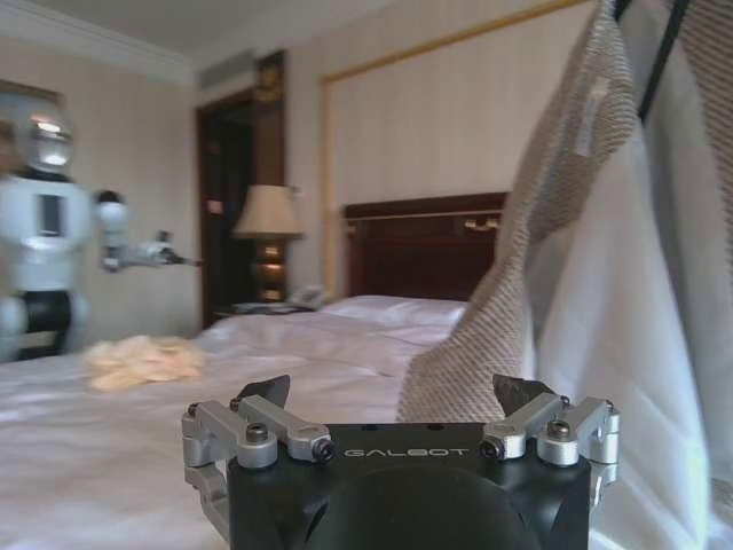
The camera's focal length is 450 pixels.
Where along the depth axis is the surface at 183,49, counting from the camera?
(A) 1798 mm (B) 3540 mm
B
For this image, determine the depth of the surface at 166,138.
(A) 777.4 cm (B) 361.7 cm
B
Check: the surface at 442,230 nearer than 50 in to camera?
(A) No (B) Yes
A
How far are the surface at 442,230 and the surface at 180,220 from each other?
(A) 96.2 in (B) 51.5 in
A
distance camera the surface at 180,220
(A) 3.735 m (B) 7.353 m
A
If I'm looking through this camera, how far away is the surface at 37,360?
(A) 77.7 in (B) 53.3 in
B
